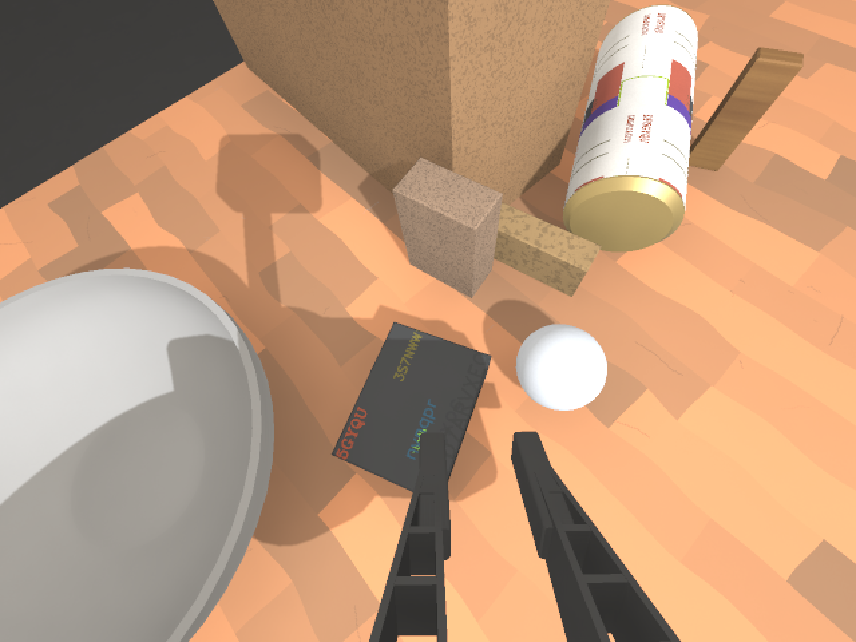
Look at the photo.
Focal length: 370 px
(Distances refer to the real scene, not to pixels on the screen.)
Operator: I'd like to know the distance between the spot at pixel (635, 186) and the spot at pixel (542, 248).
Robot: around 2 inches
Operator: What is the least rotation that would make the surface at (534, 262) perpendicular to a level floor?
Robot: around 0 deg
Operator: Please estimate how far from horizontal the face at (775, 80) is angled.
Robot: around 90 deg
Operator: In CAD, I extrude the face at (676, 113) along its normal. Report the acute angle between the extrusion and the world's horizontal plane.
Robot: around 64 deg
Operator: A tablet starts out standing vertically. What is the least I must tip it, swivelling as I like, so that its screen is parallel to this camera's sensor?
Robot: around 66 deg
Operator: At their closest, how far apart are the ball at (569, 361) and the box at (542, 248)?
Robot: around 1 inch
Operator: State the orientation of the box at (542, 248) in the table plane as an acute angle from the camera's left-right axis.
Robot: around 34 deg
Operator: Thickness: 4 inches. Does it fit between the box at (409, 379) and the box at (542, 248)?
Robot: no
